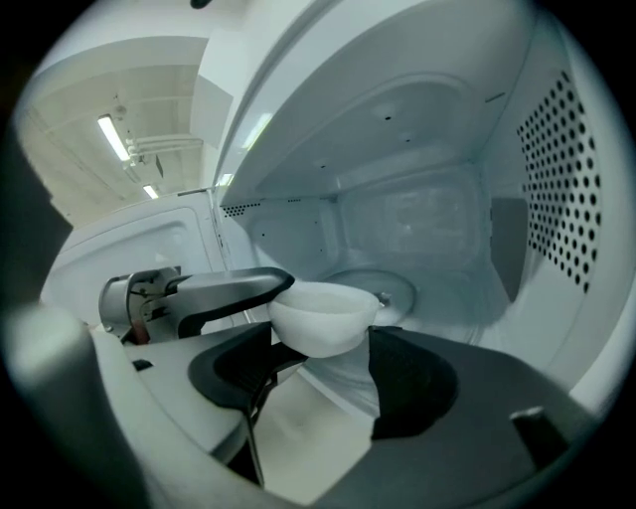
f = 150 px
how far away is the spot at (365, 197) from the camera in this shot
Measure in mm. Return JSON.
Answer:
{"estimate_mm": 298}
Which is farther out, the spot at (304, 126) or the spot at (433, 315)? Return JSON.
Answer:
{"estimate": "spot at (433, 315)"}
is the spot at (387, 312) nearer to camera compared to the spot at (351, 263)
Return JSON.
Answer:
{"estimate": true}
Camera-to-spot at (277, 318) range (mm)? Return JSON.
Answer:
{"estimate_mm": 103}
Determine the distance from the spot at (277, 318) to the spot at (304, 126). Measure in mm. Return JSON.
Answer:
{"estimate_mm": 124}
How far does the camera sit from the spot at (413, 324) (mm)? Return JSON.
Answer:
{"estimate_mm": 138}
